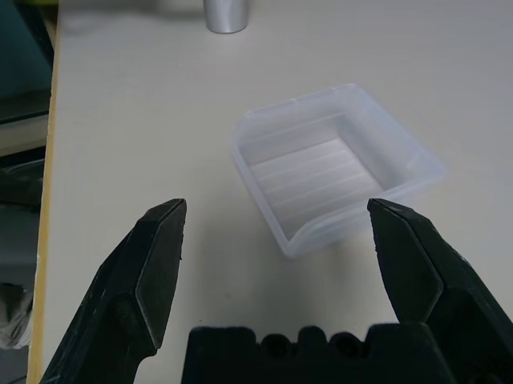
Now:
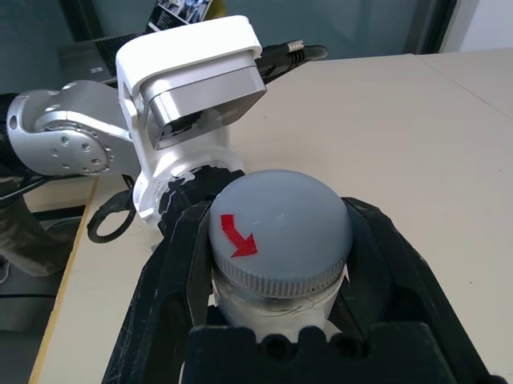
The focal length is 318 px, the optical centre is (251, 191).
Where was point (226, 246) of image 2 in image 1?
out of view
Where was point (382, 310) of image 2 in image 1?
on the gripper
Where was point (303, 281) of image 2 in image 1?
out of view
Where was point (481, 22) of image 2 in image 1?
out of view
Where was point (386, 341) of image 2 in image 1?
on the gripper
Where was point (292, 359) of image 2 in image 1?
on the gripper
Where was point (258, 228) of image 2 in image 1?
out of view
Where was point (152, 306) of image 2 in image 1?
on the gripper
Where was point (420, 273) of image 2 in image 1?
on the gripper
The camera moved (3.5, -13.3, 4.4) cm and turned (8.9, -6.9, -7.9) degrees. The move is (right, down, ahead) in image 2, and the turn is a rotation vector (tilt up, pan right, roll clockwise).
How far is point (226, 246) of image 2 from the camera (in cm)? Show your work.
Same point in image 1: out of view, so can't triangulate
Estimated depth ≈ 10.2 cm
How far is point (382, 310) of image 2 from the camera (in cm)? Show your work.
Same point in image 1: it moves with the camera, so can't triangulate
Estimated depth ≈ 8.3 cm
